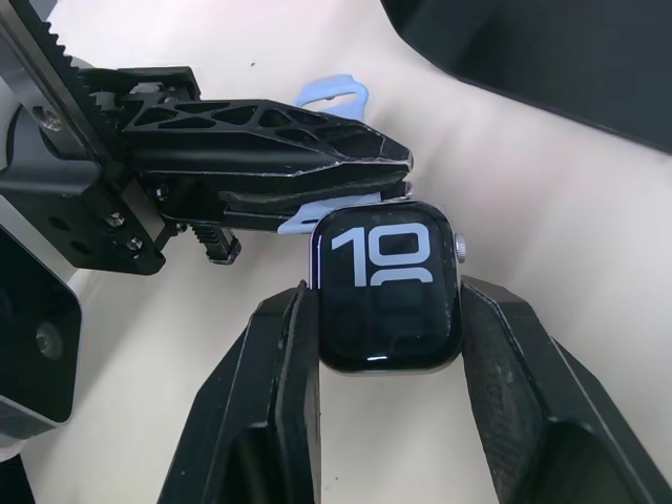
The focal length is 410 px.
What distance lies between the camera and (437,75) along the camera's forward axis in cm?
17.3

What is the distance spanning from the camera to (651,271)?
0.112 metres

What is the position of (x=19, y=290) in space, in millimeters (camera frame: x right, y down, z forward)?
(-80, 10, 102)

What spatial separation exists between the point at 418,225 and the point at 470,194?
0.202ft

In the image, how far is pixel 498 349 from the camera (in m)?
0.071

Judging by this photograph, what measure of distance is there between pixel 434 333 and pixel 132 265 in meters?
0.091

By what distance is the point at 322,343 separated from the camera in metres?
0.091

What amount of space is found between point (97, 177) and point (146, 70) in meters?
0.063

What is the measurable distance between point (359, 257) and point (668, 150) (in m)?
0.097

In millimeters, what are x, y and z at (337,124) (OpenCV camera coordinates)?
(0, -31, 103)

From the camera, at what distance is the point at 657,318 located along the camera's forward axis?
10.8cm

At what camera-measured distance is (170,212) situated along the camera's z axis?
0.404ft

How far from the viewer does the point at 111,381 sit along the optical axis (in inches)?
8.68

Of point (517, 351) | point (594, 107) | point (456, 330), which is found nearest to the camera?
point (517, 351)

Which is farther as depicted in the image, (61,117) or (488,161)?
(488,161)

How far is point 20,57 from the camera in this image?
8.3cm

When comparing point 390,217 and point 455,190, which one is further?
point 455,190
